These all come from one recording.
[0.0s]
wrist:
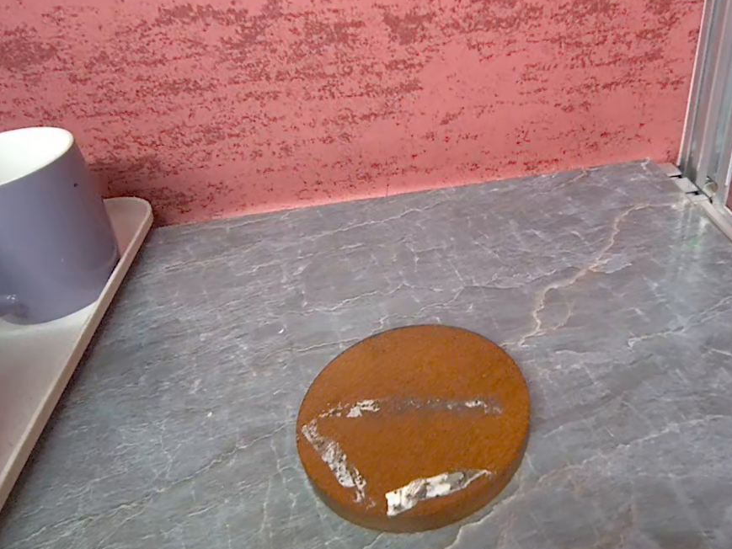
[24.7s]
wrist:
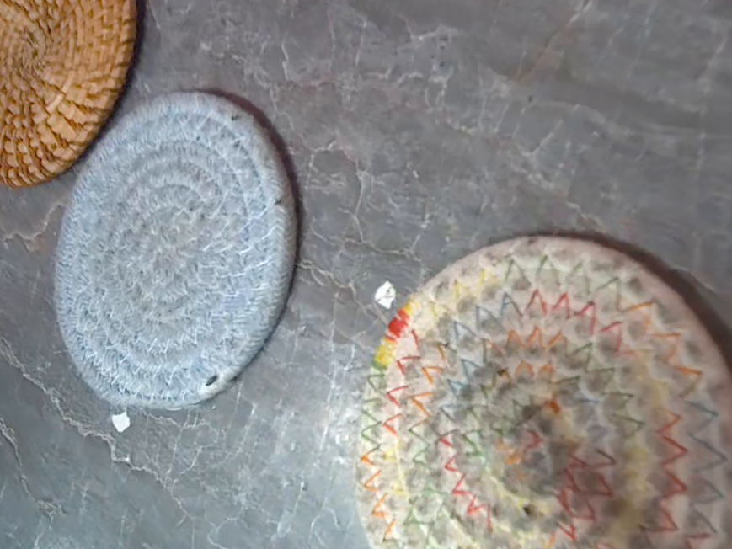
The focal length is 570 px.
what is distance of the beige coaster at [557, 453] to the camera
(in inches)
5.6 in
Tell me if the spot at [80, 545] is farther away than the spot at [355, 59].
yes
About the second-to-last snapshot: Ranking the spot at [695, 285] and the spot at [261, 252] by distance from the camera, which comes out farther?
the spot at [261, 252]
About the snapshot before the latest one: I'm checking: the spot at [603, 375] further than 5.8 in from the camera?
yes
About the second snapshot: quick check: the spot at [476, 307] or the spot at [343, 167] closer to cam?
the spot at [476, 307]
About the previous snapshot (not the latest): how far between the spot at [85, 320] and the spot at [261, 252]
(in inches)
4.5 in
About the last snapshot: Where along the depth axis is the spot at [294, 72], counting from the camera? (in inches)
8.0 in
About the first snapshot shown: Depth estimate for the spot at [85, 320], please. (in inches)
14.3 in
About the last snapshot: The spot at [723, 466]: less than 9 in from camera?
yes
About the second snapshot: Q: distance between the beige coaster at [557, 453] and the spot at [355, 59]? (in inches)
5.1 in
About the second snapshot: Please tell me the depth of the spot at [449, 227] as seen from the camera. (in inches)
6.6 in
